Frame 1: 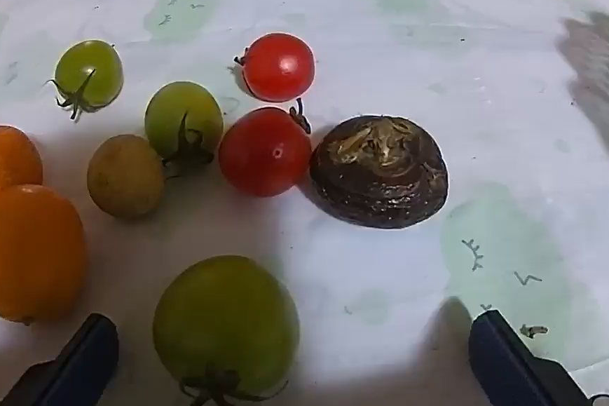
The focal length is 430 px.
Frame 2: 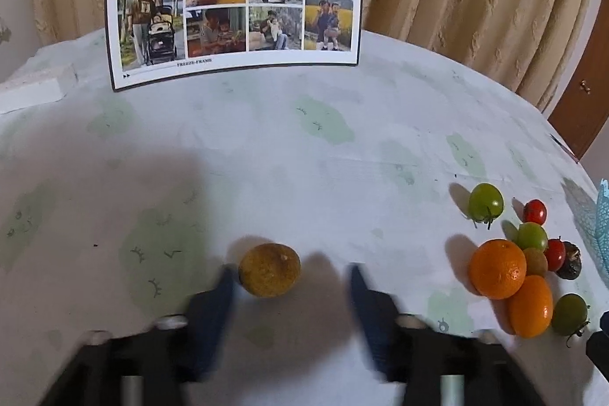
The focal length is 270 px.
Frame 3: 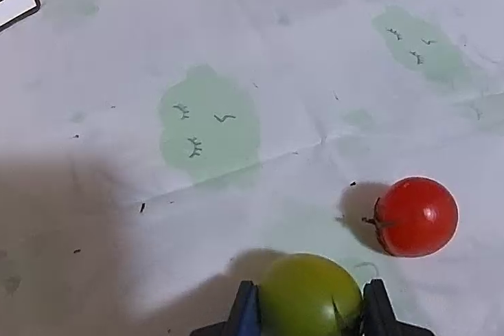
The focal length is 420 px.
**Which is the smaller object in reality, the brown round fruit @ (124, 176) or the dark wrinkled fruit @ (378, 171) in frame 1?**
The brown round fruit.

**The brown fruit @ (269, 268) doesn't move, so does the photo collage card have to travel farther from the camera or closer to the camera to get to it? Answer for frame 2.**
Closer.

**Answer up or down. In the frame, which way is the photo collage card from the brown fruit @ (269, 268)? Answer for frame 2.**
Up.

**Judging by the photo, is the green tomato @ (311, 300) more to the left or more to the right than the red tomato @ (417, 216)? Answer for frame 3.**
Left.

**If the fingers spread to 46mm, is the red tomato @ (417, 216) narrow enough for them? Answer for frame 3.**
Yes.

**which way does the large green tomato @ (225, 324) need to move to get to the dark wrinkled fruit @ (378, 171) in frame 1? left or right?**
Right.

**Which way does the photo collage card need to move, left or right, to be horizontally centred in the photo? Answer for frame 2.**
Right.

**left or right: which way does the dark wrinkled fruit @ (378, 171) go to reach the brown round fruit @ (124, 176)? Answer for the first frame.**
Left.

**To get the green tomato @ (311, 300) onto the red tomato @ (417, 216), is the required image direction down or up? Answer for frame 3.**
Up.

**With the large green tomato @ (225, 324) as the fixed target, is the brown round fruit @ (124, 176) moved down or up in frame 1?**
Down.

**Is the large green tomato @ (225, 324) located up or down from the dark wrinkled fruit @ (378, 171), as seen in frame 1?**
Down.

